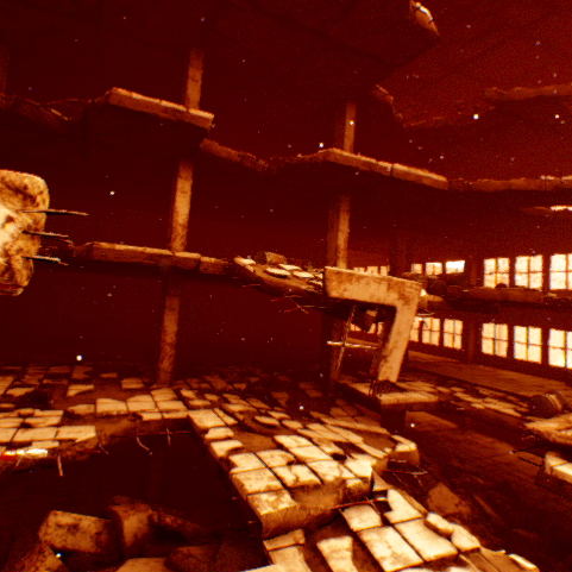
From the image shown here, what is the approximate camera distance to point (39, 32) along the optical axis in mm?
9270

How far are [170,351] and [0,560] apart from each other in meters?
4.87

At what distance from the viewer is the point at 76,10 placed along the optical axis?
837 cm

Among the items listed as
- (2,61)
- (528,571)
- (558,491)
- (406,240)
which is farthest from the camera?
(406,240)

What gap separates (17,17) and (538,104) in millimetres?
14171

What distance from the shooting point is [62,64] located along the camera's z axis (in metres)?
10.7

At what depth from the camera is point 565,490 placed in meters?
6.23

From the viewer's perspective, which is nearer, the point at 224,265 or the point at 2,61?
the point at 224,265

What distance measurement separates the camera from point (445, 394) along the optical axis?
37.9 ft

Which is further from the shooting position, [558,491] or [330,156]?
[330,156]

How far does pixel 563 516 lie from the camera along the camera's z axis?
437 inches

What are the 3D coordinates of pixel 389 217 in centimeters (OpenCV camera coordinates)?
(384, -262, 1436)

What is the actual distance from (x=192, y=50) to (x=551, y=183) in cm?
965

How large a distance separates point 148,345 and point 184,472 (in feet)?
18.3

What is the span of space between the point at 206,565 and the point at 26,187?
235 inches

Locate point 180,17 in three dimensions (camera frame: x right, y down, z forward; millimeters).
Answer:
(-2529, -6416, 8614)

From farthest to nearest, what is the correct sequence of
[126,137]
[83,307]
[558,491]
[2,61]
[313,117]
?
1. [83,307]
2. [313,117]
3. [2,61]
4. [126,137]
5. [558,491]

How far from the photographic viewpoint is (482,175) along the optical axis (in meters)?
17.8

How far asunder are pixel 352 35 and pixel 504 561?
33.3ft

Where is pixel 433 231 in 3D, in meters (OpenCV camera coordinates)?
(6.18, -2.36, 16.31)

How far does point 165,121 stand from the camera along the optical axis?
7576mm

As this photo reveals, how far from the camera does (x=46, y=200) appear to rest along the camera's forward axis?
235 centimetres

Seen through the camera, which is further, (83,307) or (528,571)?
(83,307)
